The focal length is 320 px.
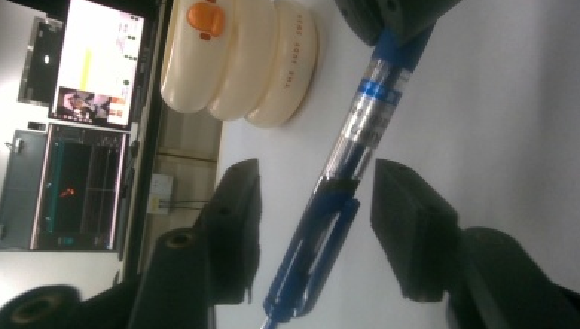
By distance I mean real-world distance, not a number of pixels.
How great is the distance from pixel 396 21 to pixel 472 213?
0.079m

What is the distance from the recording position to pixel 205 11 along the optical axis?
7.37 inches

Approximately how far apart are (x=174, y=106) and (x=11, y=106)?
2678mm

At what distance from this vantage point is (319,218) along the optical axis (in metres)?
0.088

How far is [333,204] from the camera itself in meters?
0.087

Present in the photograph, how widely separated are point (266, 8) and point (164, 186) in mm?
1313

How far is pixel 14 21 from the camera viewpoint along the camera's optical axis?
216.3 cm

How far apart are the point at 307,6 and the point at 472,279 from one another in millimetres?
251

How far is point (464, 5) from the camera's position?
0.432 feet

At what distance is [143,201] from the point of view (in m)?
1.312

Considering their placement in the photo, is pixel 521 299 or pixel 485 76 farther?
pixel 485 76

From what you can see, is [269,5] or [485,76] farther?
[269,5]

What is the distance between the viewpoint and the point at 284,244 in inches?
9.39

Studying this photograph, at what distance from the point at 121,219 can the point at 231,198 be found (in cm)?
190.1

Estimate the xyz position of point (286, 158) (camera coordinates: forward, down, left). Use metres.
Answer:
(0.257, -0.005, 0.003)

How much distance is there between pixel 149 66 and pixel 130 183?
646 mm

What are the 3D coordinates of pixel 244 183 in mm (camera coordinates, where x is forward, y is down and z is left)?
(88, 5, 12)

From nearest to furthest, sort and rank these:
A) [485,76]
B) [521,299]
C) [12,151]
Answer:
[521,299]
[485,76]
[12,151]

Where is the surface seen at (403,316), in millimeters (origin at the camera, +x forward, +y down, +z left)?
(137, 65, -48)

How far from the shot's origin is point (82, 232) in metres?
1.699

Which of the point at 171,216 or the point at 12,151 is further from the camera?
the point at 12,151

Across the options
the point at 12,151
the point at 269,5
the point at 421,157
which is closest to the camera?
the point at 421,157

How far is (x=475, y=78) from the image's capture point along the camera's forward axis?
12.4 centimetres
